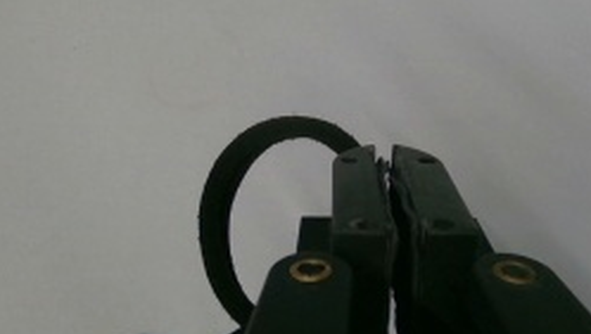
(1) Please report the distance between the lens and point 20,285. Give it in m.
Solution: Estimated at 0.195m.
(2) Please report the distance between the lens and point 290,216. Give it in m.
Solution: Estimated at 0.179m.
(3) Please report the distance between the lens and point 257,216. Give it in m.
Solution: Estimated at 0.182m.
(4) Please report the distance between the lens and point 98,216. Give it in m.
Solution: Estimated at 0.198m.
